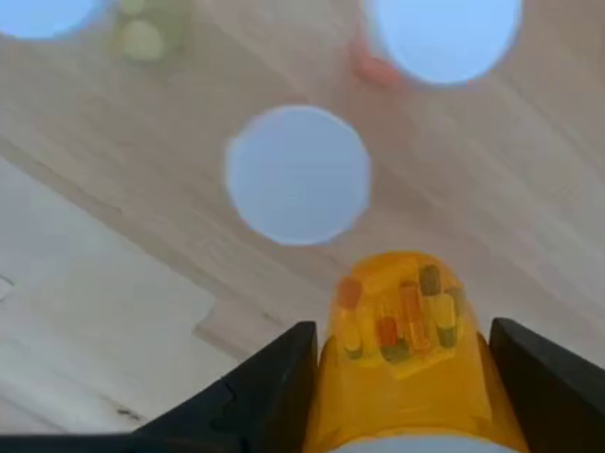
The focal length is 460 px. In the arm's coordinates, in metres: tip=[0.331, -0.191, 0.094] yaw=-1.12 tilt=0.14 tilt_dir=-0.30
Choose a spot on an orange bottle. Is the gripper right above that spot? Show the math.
Orange bottle: at (394, 358)
Going straight down, the gripper lands at: (401, 340)
Offset right in the picture ≈ -0.006 m
Offset up in the picture ≈ 0.006 m, ignoring height (the point only appears below the landing spot because of the viewpoint)
Picture right, in the arm's axes = (cos(yaw), sin(yaw)) = (cos(-1.12), sin(-1.12)) = (0.436, -0.900)
Picture up, in the arm's axes = (-sin(yaw), cos(yaw)) = (0.900, 0.436)
Move = offset right × picture right + offset up × picture up = -0.006 × (0.436, -0.900) + 0.006 × (0.900, 0.436) = (0.003, 0.008) m
New position = tip + move = (0.331, -0.191) + (0.003, 0.008) = (0.334, -0.183) m
Length of the move = √(0.003² + 0.008²) = 0.009 m
Lined up (within 0.02 m)? 0.009 < 0.02, so yes
